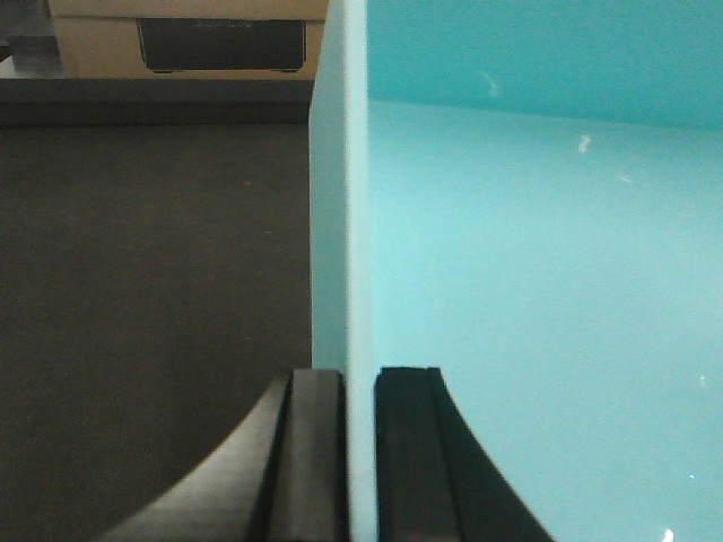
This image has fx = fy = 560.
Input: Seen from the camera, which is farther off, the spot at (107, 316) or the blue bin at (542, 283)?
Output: the spot at (107, 316)
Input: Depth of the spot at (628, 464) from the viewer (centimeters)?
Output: 21.0 cm
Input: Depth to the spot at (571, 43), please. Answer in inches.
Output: 9.1 in
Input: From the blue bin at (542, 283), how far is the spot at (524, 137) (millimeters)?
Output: 68 mm
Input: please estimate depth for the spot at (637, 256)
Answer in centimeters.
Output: 23.6 cm
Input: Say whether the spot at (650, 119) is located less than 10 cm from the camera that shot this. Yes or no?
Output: no
